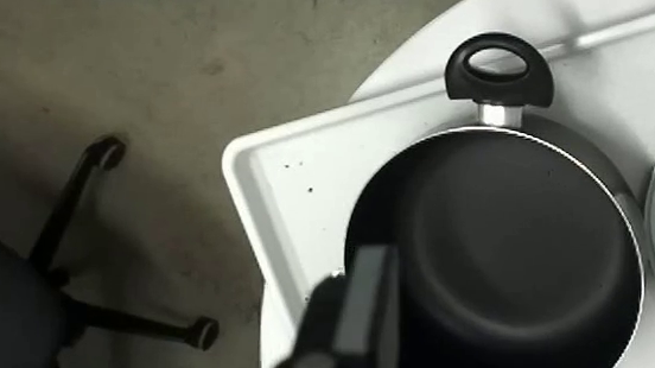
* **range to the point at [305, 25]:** 172.3 cm.
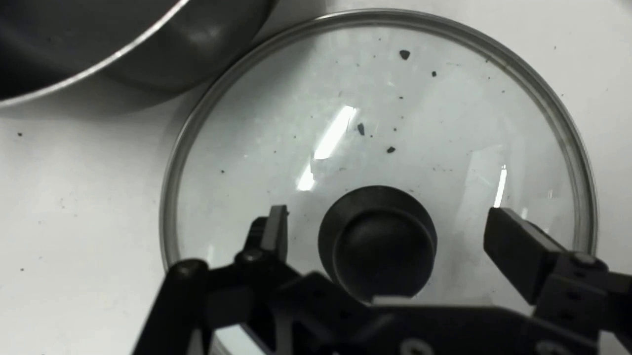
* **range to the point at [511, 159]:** 20.4 cm.
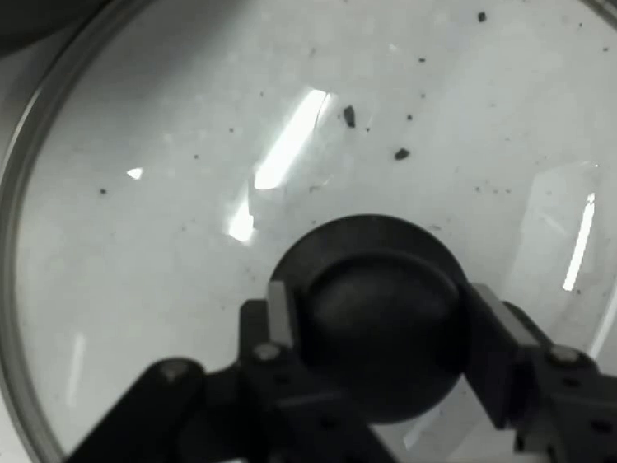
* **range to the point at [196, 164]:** 20.0 cm.
